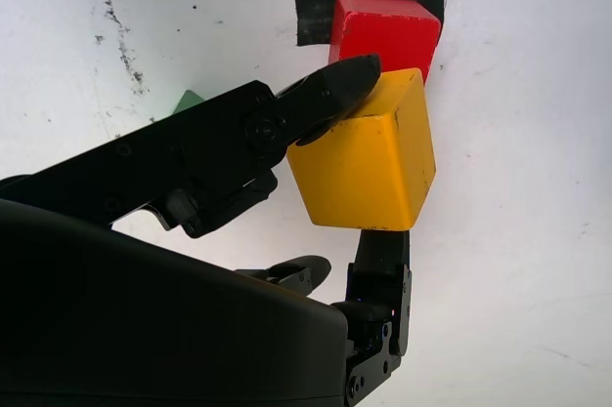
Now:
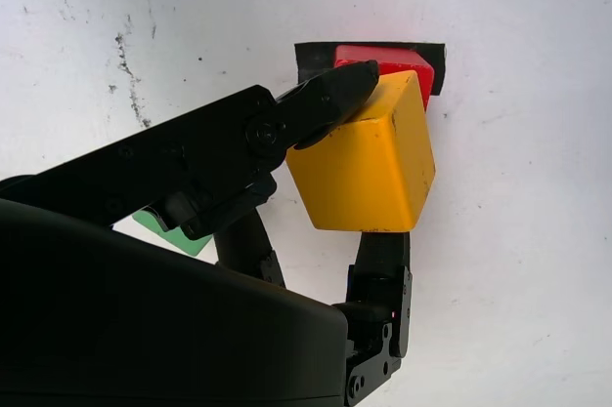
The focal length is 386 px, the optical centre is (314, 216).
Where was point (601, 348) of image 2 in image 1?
[564, 280]
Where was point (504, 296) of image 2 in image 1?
[485, 237]
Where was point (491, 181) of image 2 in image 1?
[480, 130]
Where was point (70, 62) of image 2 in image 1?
[49, 9]
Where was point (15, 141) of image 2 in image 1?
out of view
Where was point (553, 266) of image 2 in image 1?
[530, 209]
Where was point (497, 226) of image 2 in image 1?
[482, 174]
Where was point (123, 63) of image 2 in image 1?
[110, 11]
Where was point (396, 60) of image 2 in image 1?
[403, 12]
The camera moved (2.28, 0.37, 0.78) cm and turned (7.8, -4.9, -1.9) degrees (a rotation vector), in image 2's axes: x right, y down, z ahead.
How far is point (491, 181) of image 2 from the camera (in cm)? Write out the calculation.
Same point in image 1: (480, 130)
Lens distortion: small
With the camera's turn undone = (480, 130) rotated by (-7.8, 4.9, 1.9) degrees = (519, 188)
Disparity in x = 519 − 491 = 28 px
Pixels from centre = 519 − 314 = 205 px
Depth = (focal length × move right − pixels from centre × move ahead) / disparity = (386 × 2.28 − 205 × 0.78) / 28 = (880.08 − 159.9) / 28 = 720.18 / 28 = 25.7 cm
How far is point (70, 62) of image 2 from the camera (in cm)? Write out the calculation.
Same point in image 1: (49, 9)
Lens distortion: small
With the camera's turn undone = (49, 9) rotated by (-7.8, 4.9, 1.9) degrees = (114, 74)
Disparity in x = 114 − 70 = 44 px
Pixels from centre = 114 − 314 = -200 px
Depth = (focal length × move right − pixels from centre × move ahead) / disparity = (386 × 2.28 − (-200) × 0.78) / 44 = (880.08 − (-156)) / 44 = 1036.08 / 44 = 23.5 cm
